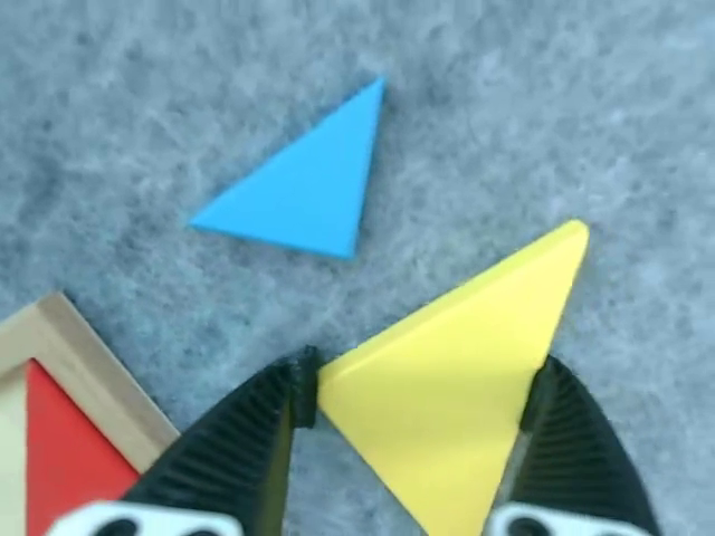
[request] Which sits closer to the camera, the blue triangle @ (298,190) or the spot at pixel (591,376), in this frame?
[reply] The blue triangle @ (298,190)
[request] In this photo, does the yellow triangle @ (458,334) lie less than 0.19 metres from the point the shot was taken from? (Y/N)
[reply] Y
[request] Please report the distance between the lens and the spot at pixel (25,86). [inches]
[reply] 4.0 inches
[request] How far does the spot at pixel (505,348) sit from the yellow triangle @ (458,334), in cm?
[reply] 1.1 centimetres
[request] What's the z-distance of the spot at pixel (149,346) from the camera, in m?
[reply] 0.121 metres
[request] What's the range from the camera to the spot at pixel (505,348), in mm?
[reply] 108 millimetres
